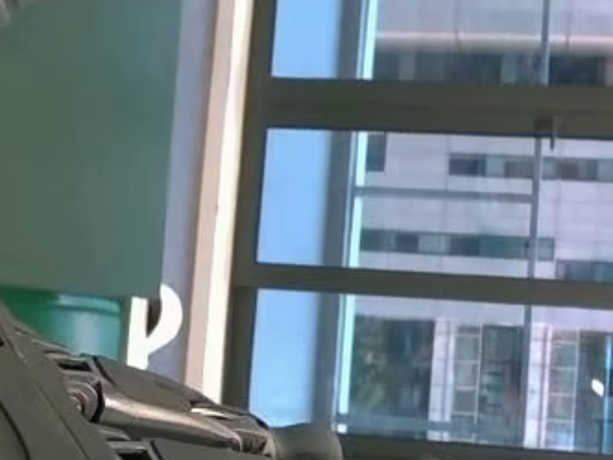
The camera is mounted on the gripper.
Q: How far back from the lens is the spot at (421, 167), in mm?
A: About 2427 mm from the camera.
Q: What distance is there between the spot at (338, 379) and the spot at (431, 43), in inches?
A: About 41.8 in apart.
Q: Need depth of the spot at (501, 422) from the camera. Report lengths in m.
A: Around 2.231 m.
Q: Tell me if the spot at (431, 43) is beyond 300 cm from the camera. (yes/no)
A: No
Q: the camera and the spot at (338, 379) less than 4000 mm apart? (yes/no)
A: Yes
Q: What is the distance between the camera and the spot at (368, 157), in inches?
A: Around 97.1 in.
